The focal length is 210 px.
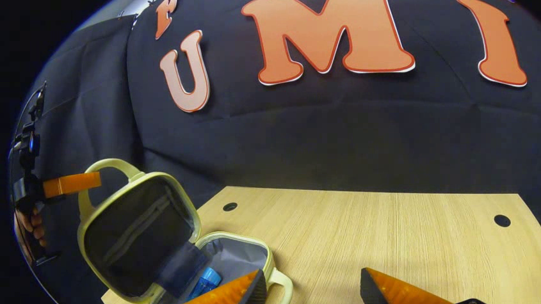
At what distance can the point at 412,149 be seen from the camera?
1.275ft

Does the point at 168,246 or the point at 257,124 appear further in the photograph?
the point at 257,124

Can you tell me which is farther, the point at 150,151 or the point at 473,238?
the point at 150,151

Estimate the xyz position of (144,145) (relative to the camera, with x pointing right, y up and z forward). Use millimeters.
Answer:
(-630, 65, 885)

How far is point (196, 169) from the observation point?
793mm

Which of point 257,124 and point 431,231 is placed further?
point 257,124

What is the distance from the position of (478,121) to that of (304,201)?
520 mm

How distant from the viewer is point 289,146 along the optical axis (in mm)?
548

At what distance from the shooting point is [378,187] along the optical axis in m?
0.491

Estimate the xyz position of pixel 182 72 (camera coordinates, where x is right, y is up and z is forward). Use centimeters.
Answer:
(-29.6, 30.3, 58.8)

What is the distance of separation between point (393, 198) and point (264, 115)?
1.388 feet

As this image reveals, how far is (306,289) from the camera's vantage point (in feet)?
0.932

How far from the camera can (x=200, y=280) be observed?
0.324 metres

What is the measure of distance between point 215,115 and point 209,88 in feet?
0.316

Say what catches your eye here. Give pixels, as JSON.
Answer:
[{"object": "case", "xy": [153, 244]}]

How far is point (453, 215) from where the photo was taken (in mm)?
322

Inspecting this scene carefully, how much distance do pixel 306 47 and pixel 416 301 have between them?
47.7cm

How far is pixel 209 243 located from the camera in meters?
0.415
